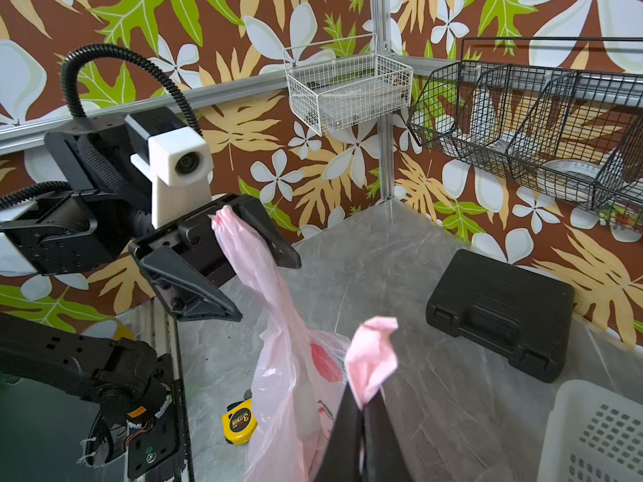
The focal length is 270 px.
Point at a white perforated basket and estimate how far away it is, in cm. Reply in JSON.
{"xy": [351, 82], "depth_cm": 71.0}
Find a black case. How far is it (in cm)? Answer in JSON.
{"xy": [493, 303], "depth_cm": 51.5}
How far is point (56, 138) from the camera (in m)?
0.222
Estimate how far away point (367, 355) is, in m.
0.080
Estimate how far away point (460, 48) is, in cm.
56.0
